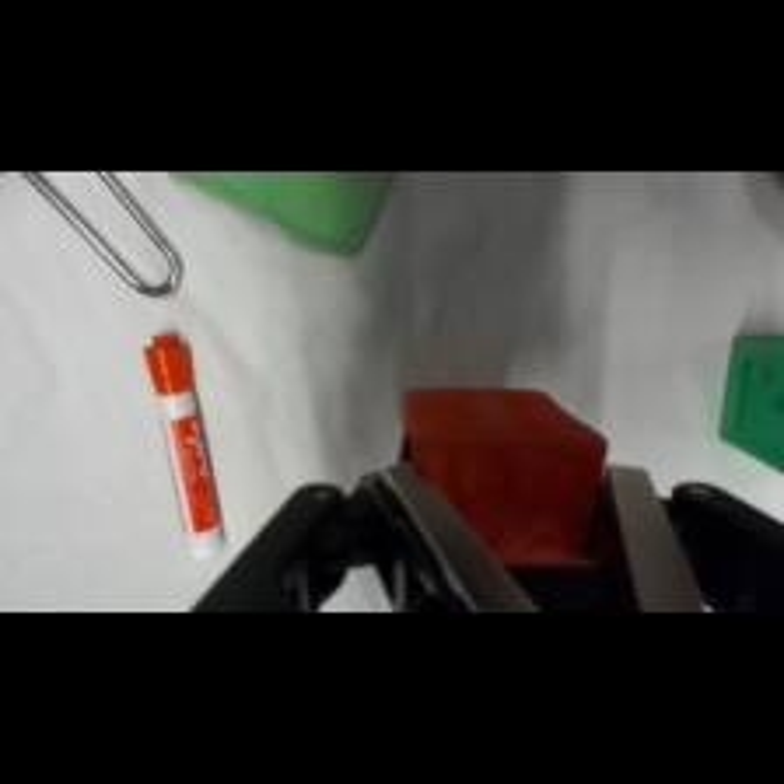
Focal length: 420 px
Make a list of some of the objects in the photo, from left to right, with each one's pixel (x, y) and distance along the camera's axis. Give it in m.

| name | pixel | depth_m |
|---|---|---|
| red marker | [169, 358] | 0.206 |
| green plastic object | [334, 211] | 0.179 |
| green block | [754, 390] | 0.203 |

